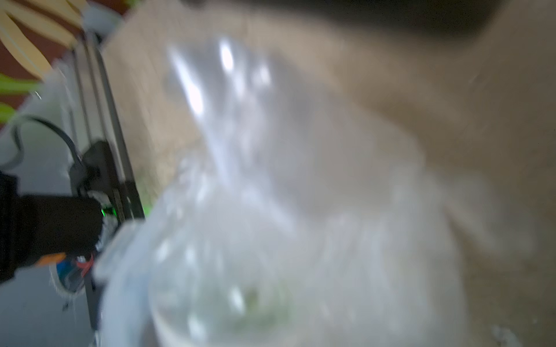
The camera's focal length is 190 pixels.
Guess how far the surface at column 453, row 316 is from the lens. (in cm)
11.3cm

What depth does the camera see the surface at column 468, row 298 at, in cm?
11.2cm

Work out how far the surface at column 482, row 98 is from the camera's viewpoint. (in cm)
12.2cm

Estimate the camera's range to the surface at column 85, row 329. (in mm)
199mm

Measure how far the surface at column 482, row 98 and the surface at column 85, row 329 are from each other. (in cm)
38.5cm

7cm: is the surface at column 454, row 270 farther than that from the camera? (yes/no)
Yes

